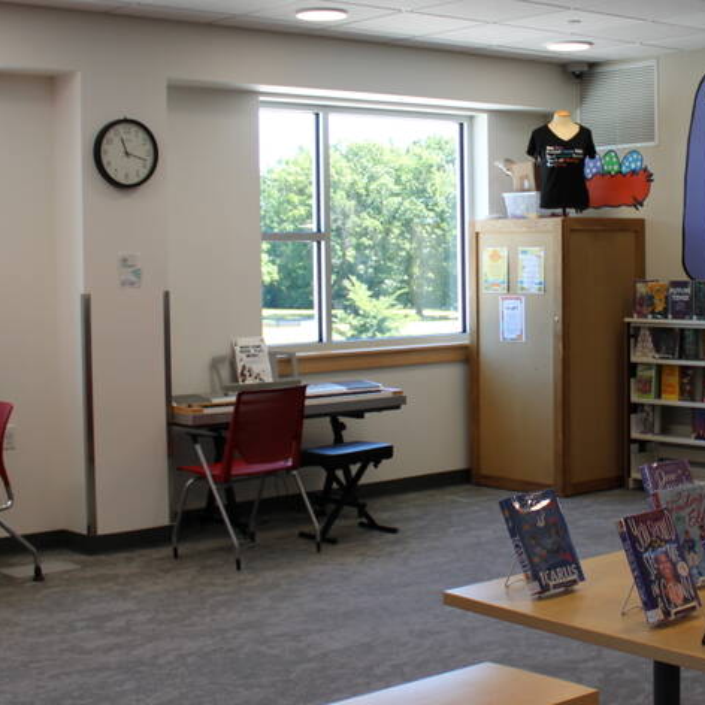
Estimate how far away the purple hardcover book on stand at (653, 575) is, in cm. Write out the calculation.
Endpoints: (637, 512), (675, 621)
True size ≈ 25.3 cm
Size in pixels = √((675 - 637)² + (621 - 512)²) = 115 px
Focal length ≈ 1390 px
Depth = focal length · true size / size in pixels = 1390 · 25.3 / 115 = 305.8 cm
